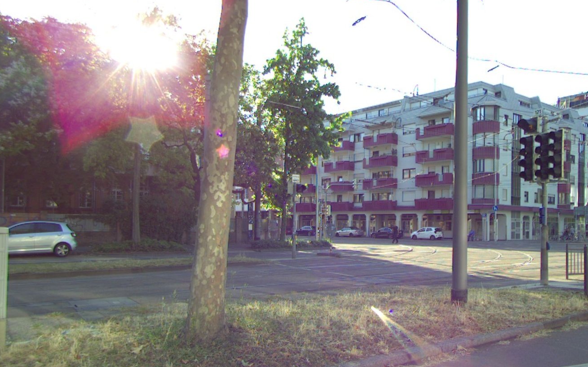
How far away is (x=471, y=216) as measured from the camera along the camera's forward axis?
2115 inches

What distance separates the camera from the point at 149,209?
87.9 ft

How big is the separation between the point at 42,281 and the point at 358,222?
58.5 meters

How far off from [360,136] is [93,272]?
5041 centimetres

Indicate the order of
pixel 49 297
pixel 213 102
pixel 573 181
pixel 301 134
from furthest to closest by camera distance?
pixel 573 181 → pixel 301 134 → pixel 49 297 → pixel 213 102

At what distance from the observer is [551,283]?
9893mm

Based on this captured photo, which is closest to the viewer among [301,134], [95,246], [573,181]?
[95,246]

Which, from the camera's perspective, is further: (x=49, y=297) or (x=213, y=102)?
(x=49, y=297)

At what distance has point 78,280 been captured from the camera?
10.9 m

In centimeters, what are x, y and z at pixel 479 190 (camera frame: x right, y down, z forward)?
(2039, 76, 4841)

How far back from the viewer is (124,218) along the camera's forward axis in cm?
2640

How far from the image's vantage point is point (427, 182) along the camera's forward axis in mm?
54014

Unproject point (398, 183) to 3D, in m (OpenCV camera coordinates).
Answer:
(13.57, 0.07, 57.15)

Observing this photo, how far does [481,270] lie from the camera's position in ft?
46.2

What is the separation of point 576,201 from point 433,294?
66.3 m

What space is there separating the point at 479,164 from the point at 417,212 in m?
9.56

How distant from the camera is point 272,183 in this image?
3146 cm

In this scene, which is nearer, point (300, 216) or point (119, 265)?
point (119, 265)

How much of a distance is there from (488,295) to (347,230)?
174 ft

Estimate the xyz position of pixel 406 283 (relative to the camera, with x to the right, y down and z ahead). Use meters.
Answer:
(2.62, 2.24, 10.15)

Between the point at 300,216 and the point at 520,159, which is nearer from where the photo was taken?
the point at 520,159

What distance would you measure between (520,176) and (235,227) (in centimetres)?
2235

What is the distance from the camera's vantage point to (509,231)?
169ft
